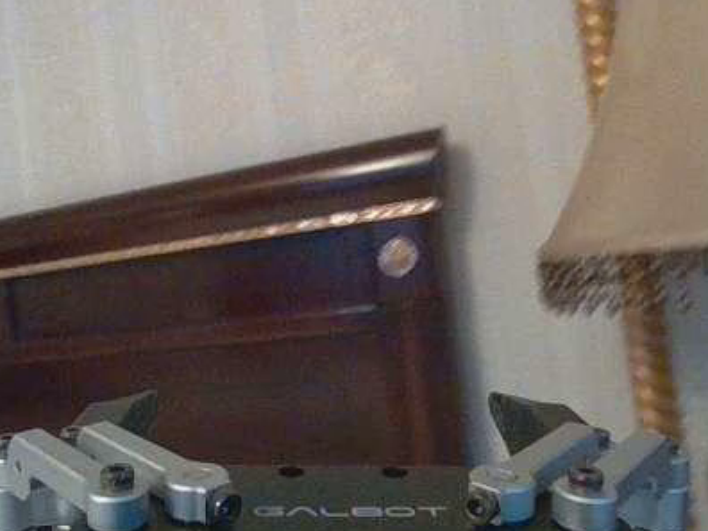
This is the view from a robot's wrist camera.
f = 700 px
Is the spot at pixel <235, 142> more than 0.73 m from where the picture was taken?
yes

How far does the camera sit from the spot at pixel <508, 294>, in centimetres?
Somewhere near 87.6 cm.

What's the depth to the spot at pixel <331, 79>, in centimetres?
It's 94.1 cm away.

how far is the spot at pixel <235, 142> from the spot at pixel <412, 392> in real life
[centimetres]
It's about 43.8 cm.

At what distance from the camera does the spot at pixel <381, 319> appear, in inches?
32.1 in, roughly.

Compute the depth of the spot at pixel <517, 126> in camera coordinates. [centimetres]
Its depth is about 86.0 cm.

